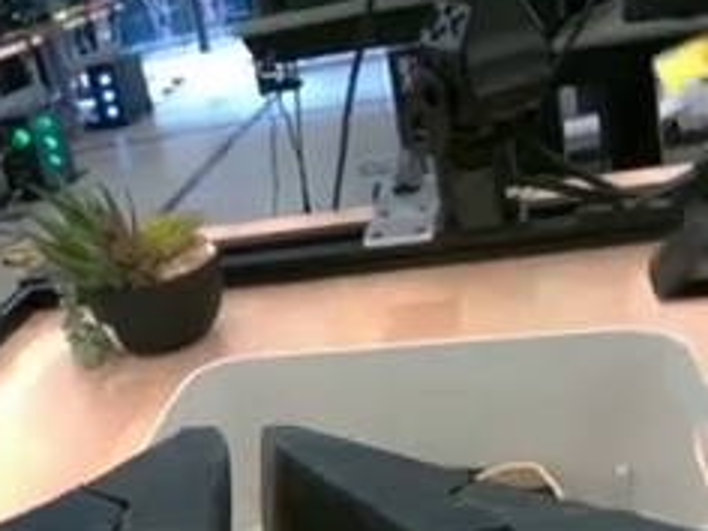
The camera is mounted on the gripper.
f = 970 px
Estimate the camera's range to the surface at (496, 319).
Answer: 0.633 meters.
Estimate the camera's range to the surface at (706, 82).
Answer: 0.526 meters.
Estimate the camera's range to the surface at (517, 67).
Answer: 0.698 meters.
